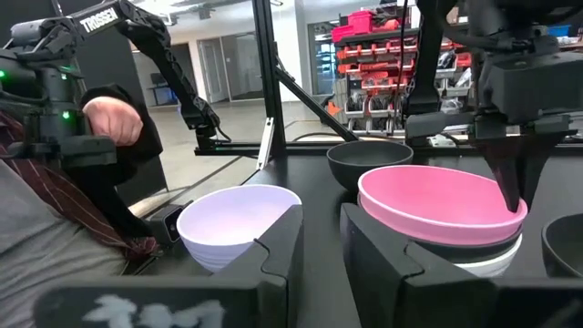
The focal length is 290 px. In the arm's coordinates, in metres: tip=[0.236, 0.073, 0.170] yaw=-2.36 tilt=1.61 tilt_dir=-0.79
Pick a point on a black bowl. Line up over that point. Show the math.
Black bowl: pixel (437, 246)
Spot straight below the gripper: below the image
Gap right in the image ≈ 0.099 m
Gap up in the image ≈ 0.110 m
Image right, in the arm's axes = (cos(yaw), sin(yaw)) = (cos(-2.36), sin(-2.36)) = (-0.710, -0.704)
Image up, in the arm's axes = (-sin(yaw), cos(yaw)) = (0.704, -0.710)
Move = gap right × image right + gap up × image up = 0.099 × (-0.710, -0.704) + 0.110 × (0.704, -0.710) = (0.007, -0.148) m
New position = tip + move = (0.236, 0.073) + (0.007, -0.148) = (0.243, -0.075) m
Length of the move = √(0.007² + (-0.148)²) = 0.148 m
Lined up before the move (within 0.02 m)? 0.148 ≥ 0.02, so no
